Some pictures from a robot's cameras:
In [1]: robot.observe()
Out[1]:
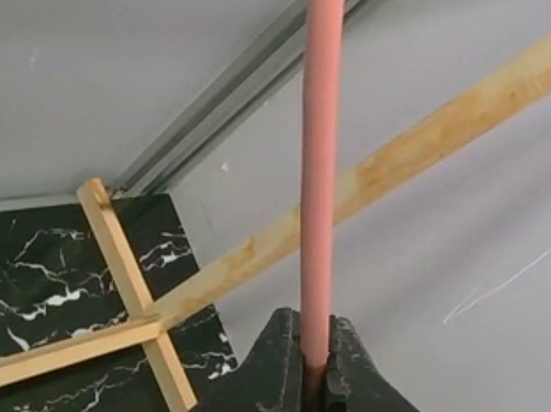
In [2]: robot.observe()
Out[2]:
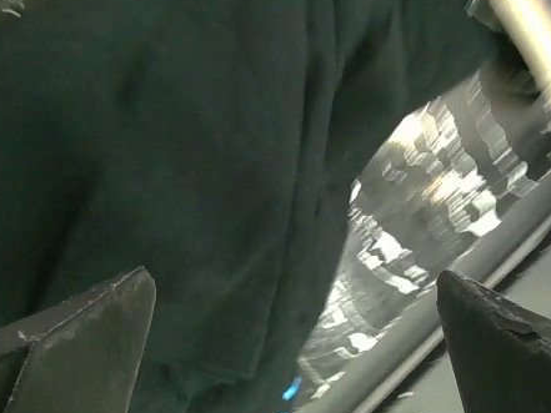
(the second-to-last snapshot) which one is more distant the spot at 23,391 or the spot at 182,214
It's the spot at 182,214.
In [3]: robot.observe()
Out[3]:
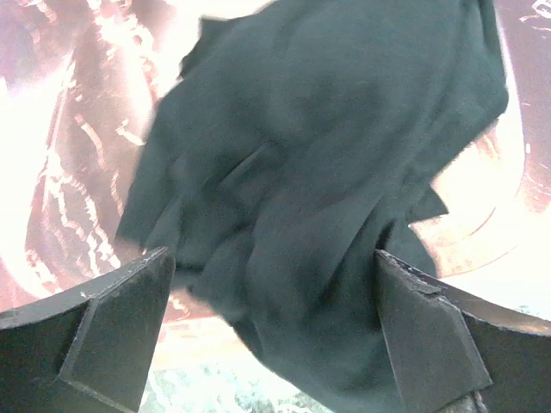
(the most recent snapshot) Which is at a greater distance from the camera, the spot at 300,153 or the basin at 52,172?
The basin at 52,172 is the more distant one.
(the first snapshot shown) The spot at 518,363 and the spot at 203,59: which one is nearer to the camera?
The nearer one is the spot at 518,363.
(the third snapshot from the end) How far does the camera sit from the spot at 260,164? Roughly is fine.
0.60 m.
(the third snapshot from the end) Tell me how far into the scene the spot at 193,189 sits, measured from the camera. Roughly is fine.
Roughly 0.66 m.
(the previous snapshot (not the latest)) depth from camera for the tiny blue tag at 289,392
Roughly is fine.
The tiny blue tag at 289,392 sits about 0.23 m away.
